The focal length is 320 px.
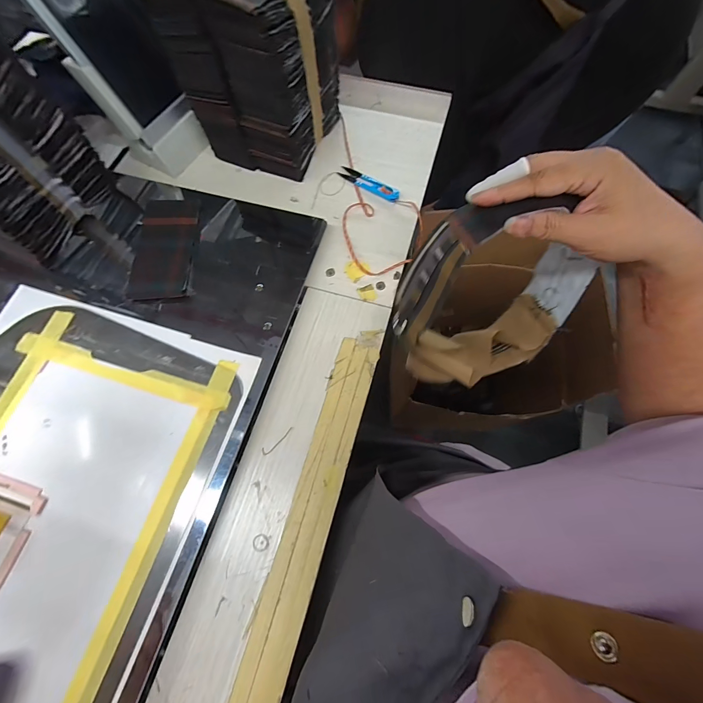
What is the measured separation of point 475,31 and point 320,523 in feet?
2.59

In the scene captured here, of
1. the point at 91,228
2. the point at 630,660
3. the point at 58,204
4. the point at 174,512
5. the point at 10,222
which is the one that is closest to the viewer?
the point at 630,660

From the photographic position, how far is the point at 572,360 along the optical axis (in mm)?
738

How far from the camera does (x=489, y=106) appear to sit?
635 millimetres

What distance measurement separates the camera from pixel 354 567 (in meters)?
0.26

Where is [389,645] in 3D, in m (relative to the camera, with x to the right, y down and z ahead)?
(0.025, 0.198, 0.216)

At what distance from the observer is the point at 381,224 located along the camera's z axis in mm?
451

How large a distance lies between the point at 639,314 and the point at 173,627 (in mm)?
499

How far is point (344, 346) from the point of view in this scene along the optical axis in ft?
1.27

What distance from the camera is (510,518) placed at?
0.23m

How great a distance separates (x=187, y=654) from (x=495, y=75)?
0.94 metres

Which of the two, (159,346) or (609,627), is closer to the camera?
(609,627)

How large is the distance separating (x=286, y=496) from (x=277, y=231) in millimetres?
485

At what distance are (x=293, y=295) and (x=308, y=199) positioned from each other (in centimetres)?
16.8

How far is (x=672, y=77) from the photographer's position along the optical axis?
139.3cm

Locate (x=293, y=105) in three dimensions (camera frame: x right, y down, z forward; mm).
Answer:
(-70, -298, 389)

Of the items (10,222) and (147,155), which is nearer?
(10,222)

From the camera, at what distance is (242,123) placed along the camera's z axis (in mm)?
411

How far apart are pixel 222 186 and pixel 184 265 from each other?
0.15 m

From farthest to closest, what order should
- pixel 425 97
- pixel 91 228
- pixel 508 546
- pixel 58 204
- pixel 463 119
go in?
pixel 463 119 > pixel 425 97 > pixel 91 228 > pixel 58 204 > pixel 508 546

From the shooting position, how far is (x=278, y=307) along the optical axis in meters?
0.38

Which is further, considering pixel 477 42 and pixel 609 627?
pixel 477 42

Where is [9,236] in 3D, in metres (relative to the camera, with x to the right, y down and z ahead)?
(-0.379, -0.127, 0.355)
